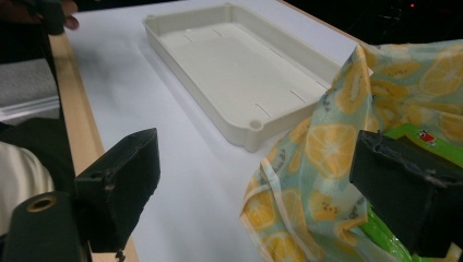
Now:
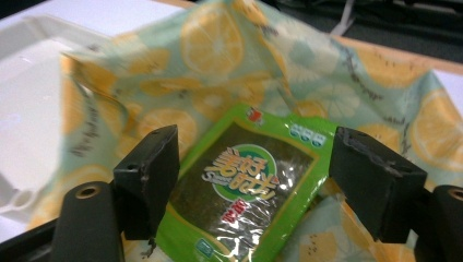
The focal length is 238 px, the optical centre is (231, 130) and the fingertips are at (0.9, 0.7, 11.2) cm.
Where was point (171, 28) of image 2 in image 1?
[430, 51]
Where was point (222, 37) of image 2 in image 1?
[457, 69]
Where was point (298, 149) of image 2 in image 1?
out of view
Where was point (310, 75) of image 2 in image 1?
out of view
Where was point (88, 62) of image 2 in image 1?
[372, 54]
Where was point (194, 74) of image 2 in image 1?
[414, 88]
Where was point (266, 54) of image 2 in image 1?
out of view
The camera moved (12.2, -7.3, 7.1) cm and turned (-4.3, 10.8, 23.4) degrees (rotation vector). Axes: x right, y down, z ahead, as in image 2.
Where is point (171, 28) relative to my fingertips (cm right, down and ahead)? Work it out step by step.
In image 1: (430, 51)
Lens distortion: small
Corrected for the turn = (430, 51) rotated by (4.3, -10.8, -23.4) degrees = (325, -18)
Disparity in x = 325 - 171 = 154 px
Pixels from centre = 325 - 231 = 94 px
Depth = (focal length * move right - pixels from centre * move ahead) / disparity = (238 * 12.2 - 94 * 7.1) / 154 = (2903.6 - 667.4) / 154 = 2236.2 / 154 = 14.5 cm
Right of the camera = (x - centre x) * depth / focal length = (171 - 231) * 14.5 / 238 = -3.7 cm
Down from the camera = (y - centre y) * depth / focal length = (28 - 130) * 14.5 / 238 = -6.2 cm
Offset = (right, down, depth) - fingertips = (-3.7, -6.2, 14.5) - (0.9, 0.7, 11.2) = (-4.6, -6.9, 3.3) cm
Between the fingers? no
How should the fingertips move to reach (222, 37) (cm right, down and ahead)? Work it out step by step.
In image 1: (457, 69)
Lens distortion: small
Corrected for the turn = (457, 69) rotated by (4.3, -10.8, -23.4) degrees = (351, -9)
Disparity in x = 351 - 222 = 129 px
Pixels from centre = 351 - 231 = 120 px
Depth = (focal length * move right - pixels from centre * move ahead) / disparity = (238 * 12.2 - 120 * 7.1) / 129 = (2903.6 - 852) / 129 = 2051.6 / 129 = 15.9 cm
Right of the camera = (x - centre x) * depth / focal length = (222 - 231) * 15.9 / 238 = -0.6 cm
Down from the camera = (y - centre y) * depth / focal length = (37 - 130) * 15.9 / 238 = -6.2 cm
Offset = (right, down, depth) - fingertips = (-0.6, -6.2, 15.9) - (0.9, 0.7, 11.2) = (-1.5, -6.9, 4.7) cm
Between the fingers? no
